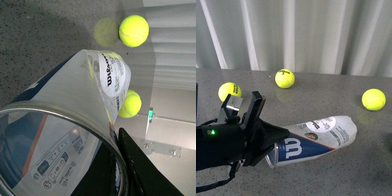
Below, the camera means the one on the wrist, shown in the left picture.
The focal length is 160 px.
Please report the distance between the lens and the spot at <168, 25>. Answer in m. The spot at <168, 25> sits about 0.686 m away.
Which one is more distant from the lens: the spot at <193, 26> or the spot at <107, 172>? I'd go with the spot at <193, 26>.
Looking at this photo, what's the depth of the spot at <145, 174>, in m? It's about 0.063 m away.
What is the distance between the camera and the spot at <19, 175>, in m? The spot at <19, 175> sits about 0.104 m away.
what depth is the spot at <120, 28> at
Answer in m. 0.371 m from the camera.
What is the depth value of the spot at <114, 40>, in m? Around 0.368 m.
